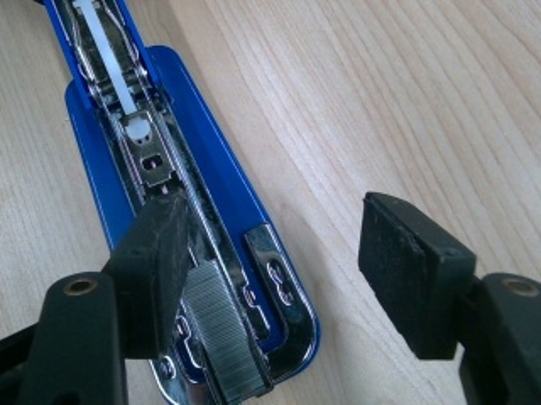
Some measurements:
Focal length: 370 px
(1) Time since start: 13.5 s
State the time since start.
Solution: 13.5 s
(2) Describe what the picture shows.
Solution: An opened blue stapler with a row of staples lies on a light wood-grain surface, with two black gripper fingers in the foreground.
(3) ok so point column 256, row 348 and the opened blue stapler near column 222, row 198, which one is further away from the camera in this shot
Reply in plain English.
Solution: Of the two, point column 256, row 348 and the opened blue stapler near column 222, row 198, the farther is the opened blue stapler near column 222, row 198.
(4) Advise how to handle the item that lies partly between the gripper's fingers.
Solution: Grip it gently by the sides of its base and keep clear of the exposed staples.
